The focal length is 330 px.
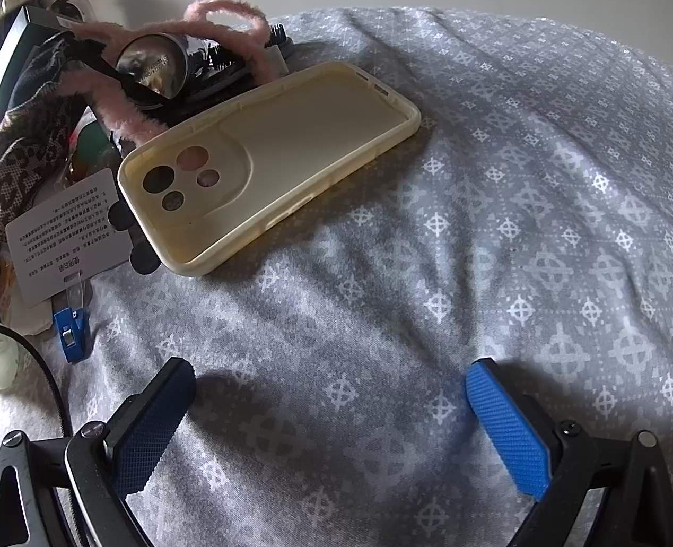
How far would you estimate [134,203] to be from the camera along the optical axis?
0.131m

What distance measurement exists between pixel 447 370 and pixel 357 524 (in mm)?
61

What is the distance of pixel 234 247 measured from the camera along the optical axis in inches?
5.40

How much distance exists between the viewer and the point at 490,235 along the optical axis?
136 millimetres

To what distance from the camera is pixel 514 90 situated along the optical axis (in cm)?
20.4

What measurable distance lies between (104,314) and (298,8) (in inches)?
42.50

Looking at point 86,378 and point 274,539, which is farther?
point 86,378

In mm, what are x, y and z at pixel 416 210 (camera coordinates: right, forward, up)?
(38, 148, 30)

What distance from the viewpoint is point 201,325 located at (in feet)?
0.408

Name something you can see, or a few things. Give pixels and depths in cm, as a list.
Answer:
- dark cylindrical container (154,66): 14.4 cm
- white printed card (67,235): 13.7 cm
- cream phone case (289,150): 16.2 cm
- cluttered grey patterned bedspread (516,209): 14.2 cm
- blue clip (72,332): 11.9 cm

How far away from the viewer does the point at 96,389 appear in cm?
11.1

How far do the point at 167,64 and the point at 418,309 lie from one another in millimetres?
194

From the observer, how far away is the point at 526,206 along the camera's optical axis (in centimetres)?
14.2

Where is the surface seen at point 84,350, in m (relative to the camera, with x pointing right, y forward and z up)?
(-0.123, 0.121, -0.040)

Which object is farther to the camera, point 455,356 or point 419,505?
point 455,356

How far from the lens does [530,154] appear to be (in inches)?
6.41

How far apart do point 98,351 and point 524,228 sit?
21.1 cm

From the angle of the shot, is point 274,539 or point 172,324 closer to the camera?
point 274,539
